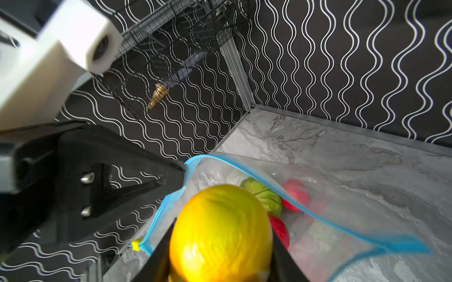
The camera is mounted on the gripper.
The left/right gap between the gripper fingers and the orange-yellow fruit at pixel <222, 237> measures 0.1 inches right.
Measured at the fingertips, my distance to the red fruit at pixel <286, 242> is 1.6 inches.
